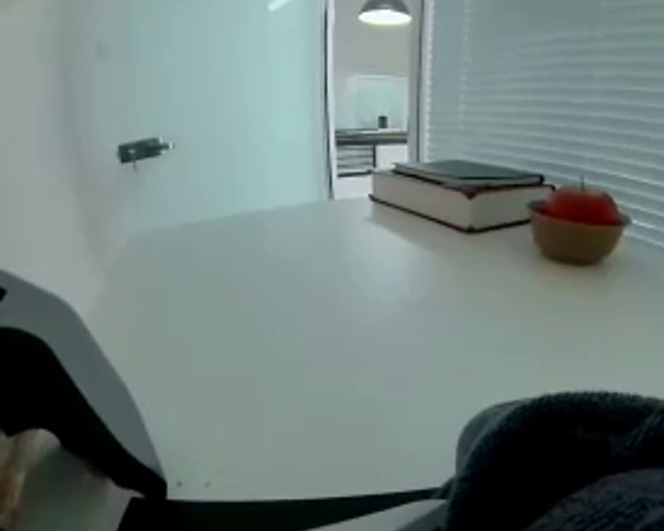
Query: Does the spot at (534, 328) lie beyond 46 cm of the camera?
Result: no
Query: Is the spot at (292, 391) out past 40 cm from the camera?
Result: no
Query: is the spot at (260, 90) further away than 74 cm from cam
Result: yes
